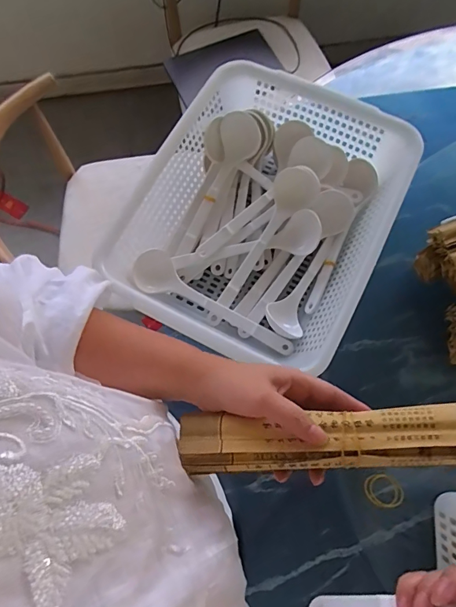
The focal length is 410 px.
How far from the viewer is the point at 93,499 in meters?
0.215

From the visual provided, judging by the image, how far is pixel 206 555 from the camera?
0.289 meters

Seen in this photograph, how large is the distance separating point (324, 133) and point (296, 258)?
22.1 centimetres

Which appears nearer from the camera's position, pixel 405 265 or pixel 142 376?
pixel 142 376

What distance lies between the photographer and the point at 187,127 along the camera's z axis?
0.636 metres

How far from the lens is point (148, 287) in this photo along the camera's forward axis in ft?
2.091

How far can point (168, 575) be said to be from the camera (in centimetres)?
24.2

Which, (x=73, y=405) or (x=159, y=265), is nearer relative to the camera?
(x=73, y=405)

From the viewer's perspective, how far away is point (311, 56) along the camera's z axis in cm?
133.4

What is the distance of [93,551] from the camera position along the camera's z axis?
0.669 ft

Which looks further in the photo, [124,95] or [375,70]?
[124,95]

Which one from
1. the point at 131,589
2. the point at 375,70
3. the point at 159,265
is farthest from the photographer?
the point at 375,70

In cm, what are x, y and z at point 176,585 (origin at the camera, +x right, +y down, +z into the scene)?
(-3.0, 16.4, 24.0)

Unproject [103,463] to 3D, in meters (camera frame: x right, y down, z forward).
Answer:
(-0.069, 0.088, 0.228)

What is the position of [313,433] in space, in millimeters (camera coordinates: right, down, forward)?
(67, 101, 320)

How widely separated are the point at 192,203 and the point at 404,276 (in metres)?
0.368

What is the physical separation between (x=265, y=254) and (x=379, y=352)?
0.234 metres

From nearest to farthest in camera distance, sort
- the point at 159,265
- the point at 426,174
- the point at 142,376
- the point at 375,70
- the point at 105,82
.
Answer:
the point at 142,376
the point at 159,265
the point at 426,174
the point at 375,70
the point at 105,82

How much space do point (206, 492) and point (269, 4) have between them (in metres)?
1.531

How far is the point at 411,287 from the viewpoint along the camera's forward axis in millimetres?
666

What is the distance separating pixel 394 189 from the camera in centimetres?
60.8

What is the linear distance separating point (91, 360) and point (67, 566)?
174mm

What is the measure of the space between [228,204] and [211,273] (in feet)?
0.395
